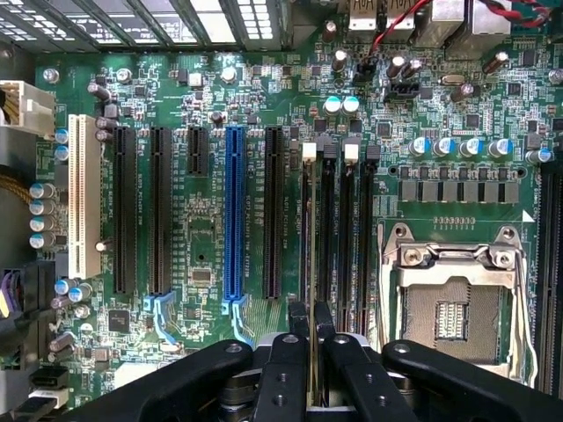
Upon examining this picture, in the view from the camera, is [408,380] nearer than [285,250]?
Yes

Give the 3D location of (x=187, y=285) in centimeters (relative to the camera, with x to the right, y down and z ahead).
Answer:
(-5.1, 3.9, 19.1)

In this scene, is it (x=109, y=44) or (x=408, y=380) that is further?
(x=109, y=44)

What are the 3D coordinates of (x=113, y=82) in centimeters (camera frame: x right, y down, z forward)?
(-9.2, -7.3, 19.0)

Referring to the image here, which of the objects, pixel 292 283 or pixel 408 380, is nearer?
pixel 408 380

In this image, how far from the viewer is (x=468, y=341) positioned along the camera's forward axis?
7.13 inches

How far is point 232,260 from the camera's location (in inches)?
7.03

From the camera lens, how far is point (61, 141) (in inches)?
7.27

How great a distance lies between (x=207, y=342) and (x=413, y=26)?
19.4 centimetres

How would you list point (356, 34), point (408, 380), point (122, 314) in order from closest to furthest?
1. point (408, 380)
2. point (356, 34)
3. point (122, 314)

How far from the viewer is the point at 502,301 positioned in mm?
180

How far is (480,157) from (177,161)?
162 millimetres

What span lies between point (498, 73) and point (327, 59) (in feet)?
0.292

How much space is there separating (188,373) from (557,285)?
191 millimetres

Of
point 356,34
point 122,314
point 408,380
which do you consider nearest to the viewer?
point 408,380

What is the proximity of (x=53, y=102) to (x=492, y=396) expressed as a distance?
0.232 meters

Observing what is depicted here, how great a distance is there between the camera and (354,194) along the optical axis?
0.182 metres

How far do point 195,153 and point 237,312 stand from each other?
84mm

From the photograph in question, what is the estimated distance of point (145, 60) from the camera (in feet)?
0.618

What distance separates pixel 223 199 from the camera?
7.43 inches

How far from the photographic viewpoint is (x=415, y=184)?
0.586 ft

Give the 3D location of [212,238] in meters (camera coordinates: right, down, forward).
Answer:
(-0.037, 0.013, 0.190)

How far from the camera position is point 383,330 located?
0.182m
